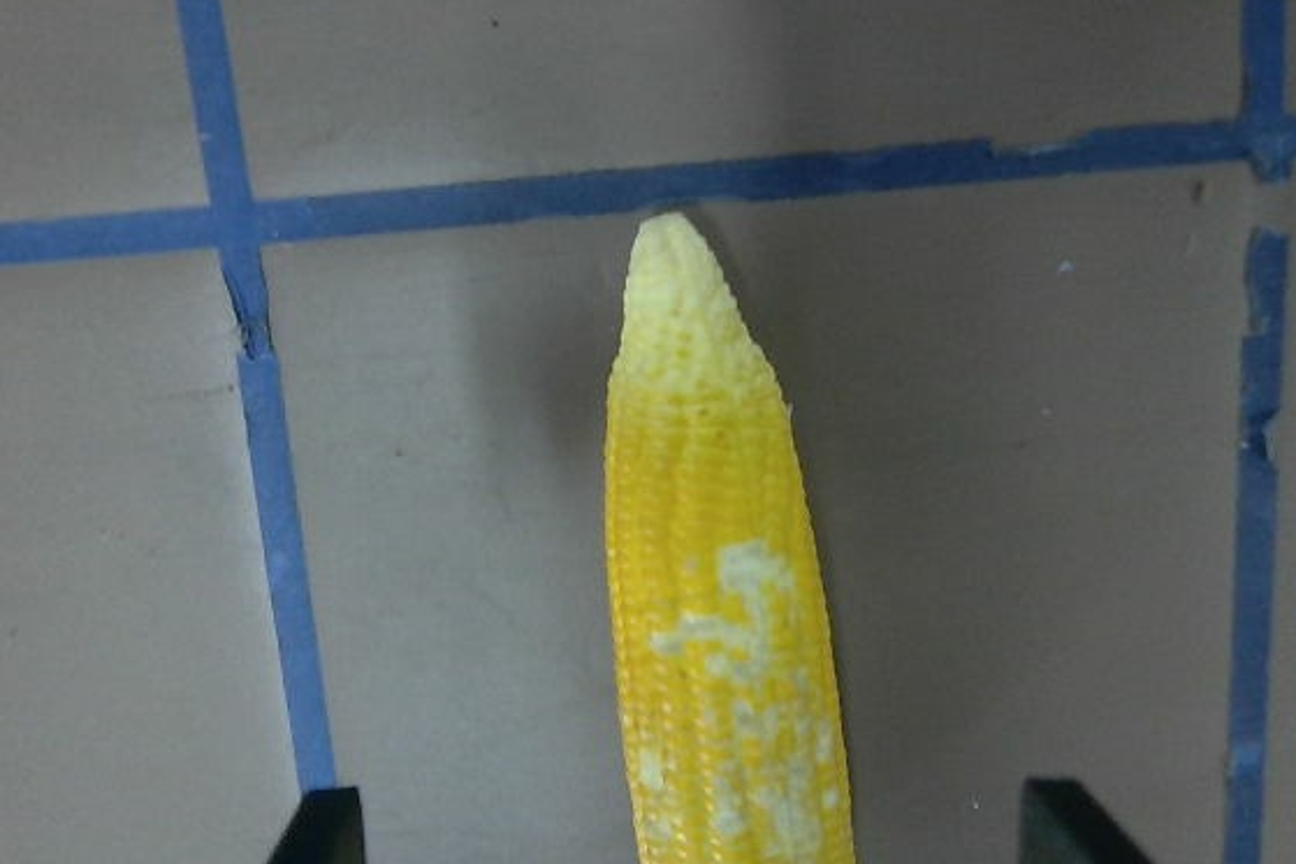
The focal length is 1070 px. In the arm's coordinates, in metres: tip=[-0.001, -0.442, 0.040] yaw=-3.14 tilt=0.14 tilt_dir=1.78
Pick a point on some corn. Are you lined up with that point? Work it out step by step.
Corn: pixel (729, 703)
Where the gripper would land: (661, 686)
Error right in the image ~ 0.013 m
Error up in the image ~ -0.002 m
Image right, in the arm's axes = (cos(yaw), sin(yaw)) = (cos(-3.14), sin(-3.14)) = (-1.000, -0.002)
Image up, in the arm's axes = (-sin(yaw), cos(yaw)) = (0.002, -1.000)
Move = error right * image right + error up * image up = 0.013 * (-1.000, -0.002) + (-0.002) * (0.002, -1.000) = (-0.013, 0.002) m
New position = tip + move = (-0.001, -0.442) + (-0.013, 0.002) = (-0.014, -0.440) m
Length of the move = sqrt((-0.013)**2 + 0.002**2) = 0.013 m
Lined up (within 0.02 m)? 0.013 < 0.02, so yes
